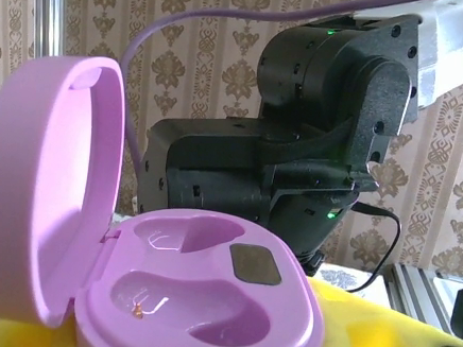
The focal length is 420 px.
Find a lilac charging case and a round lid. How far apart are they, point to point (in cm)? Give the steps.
Lilac charging case: pixel (192, 305), depth ≈ 6.8 cm
Round lid: pixel (22, 246), depth ≈ 5.0 cm
Gap in the image plane ≈ 2.5 cm
Depth gap = 6.8 - 5.0 = 1.8 cm
Straight-line distance = √(gap in the image plane² + depth gap²) = √(2.5² + 1.8²) = 3.1 cm
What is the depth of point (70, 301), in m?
0.07
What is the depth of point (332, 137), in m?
0.21
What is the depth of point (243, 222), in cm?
9.3
